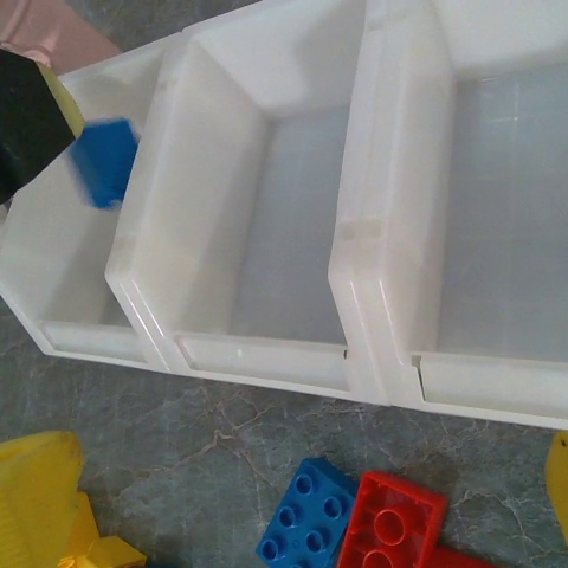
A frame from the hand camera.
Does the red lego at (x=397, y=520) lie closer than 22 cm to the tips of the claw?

yep

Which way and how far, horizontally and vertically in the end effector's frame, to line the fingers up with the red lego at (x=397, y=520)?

right 3.3 cm; down 9.3 cm

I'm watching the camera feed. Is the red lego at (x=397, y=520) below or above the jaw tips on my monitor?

below

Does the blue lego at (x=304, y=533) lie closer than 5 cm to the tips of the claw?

nope

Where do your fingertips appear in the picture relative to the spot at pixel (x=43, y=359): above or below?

below

